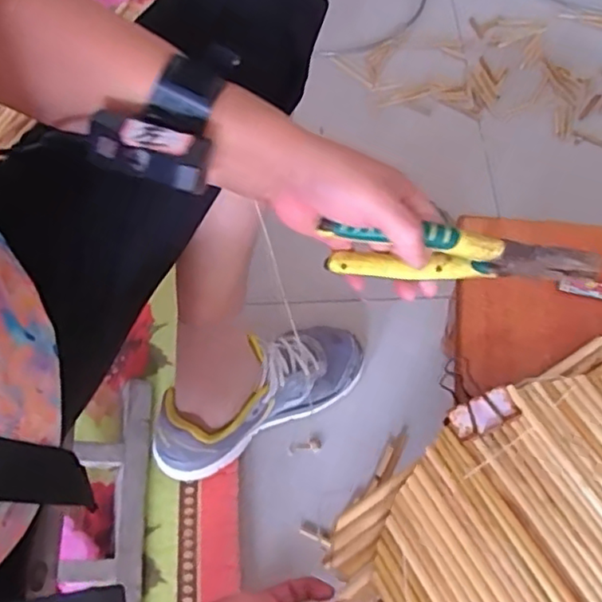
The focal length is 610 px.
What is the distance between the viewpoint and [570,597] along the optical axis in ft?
1.299

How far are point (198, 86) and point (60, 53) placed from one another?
3.11 inches

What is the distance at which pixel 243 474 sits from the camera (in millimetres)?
686

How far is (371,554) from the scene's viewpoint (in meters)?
0.417

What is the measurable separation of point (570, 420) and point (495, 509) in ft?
0.288

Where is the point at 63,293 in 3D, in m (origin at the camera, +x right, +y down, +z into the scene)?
(-0.197, -0.008, 0.511)

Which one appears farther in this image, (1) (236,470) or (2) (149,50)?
(1) (236,470)

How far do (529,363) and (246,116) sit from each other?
29.3 centimetres

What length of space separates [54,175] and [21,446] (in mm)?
237

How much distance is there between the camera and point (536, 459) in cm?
43.5

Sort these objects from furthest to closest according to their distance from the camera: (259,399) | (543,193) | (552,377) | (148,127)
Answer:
(543,193)
(259,399)
(552,377)
(148,127)

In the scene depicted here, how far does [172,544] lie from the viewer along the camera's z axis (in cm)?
65.0

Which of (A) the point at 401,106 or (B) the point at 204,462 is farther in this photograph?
(A) the point at 401,106

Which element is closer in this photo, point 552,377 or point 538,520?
point 538,520

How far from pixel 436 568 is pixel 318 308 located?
0.412 metres

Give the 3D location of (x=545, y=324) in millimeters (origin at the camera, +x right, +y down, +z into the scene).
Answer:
(208, 19, 509)

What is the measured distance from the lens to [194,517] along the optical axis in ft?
2.177

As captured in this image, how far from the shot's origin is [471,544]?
1.356 feet

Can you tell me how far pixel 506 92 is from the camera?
0.934 meters

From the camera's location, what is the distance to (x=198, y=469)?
0.658m

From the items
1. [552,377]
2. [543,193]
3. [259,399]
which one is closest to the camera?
[552,377]

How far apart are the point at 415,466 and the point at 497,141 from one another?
25.58 inches

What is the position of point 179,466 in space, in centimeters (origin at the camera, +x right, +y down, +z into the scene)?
(-12.7, 17.0, 65.2)
